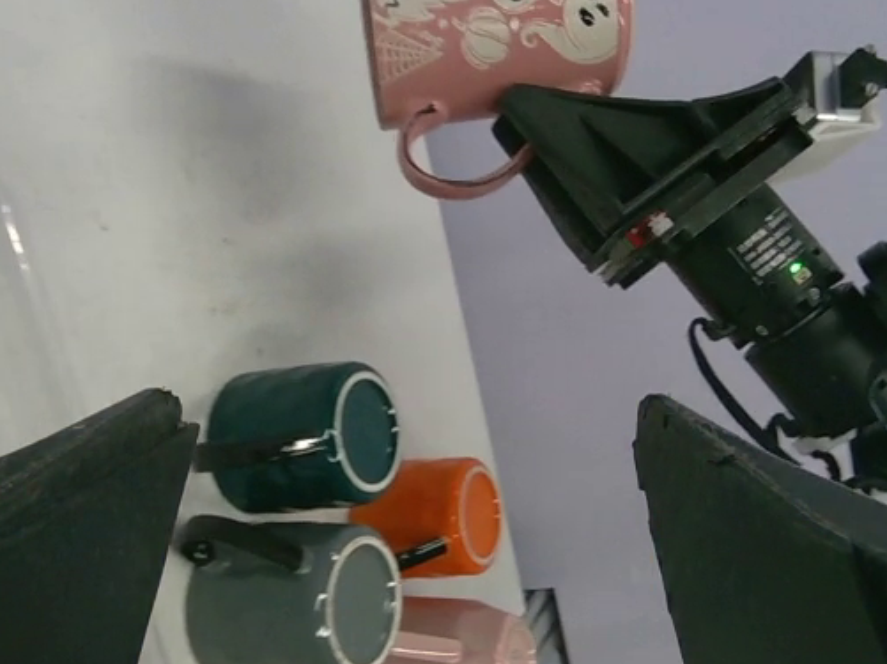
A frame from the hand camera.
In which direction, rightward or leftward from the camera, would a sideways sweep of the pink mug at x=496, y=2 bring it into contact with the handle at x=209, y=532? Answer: leftward
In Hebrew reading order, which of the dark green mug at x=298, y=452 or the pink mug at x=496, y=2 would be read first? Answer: the pink mug
